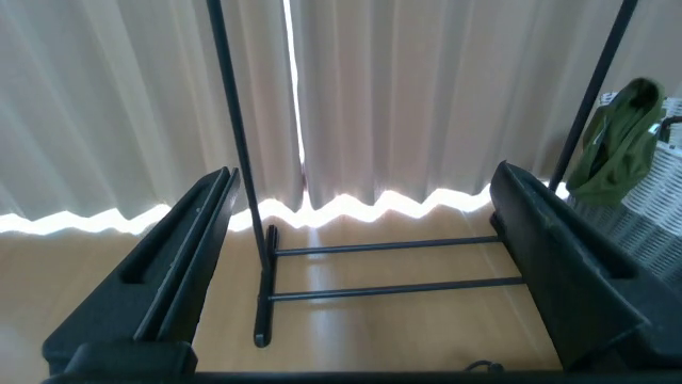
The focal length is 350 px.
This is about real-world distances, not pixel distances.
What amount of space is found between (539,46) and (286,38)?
0.664m

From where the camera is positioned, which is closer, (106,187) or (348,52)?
(348,52)

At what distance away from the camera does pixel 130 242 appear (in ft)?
3.652

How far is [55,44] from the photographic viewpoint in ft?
2.724

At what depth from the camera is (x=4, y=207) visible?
45.38 inches

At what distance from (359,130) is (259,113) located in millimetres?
294

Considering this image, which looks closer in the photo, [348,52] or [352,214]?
[348,52]

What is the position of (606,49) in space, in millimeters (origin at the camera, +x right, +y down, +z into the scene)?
(506, -273, 638)

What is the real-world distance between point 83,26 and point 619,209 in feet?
4.219

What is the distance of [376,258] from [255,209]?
401 mm

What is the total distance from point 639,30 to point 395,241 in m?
0.860

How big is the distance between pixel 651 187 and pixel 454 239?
50.3cm

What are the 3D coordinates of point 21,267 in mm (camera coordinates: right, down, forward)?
(-971, 223, 1039)

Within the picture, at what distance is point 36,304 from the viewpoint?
935mm

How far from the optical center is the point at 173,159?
102.8cm

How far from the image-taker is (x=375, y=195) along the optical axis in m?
1.149

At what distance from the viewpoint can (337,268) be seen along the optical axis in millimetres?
990

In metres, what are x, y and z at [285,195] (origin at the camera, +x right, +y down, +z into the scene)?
(-0.177, 0.005, 1.141)

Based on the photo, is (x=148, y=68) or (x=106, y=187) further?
(x=106, y=187)

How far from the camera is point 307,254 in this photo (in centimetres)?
103.1

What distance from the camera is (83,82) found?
0.894 m
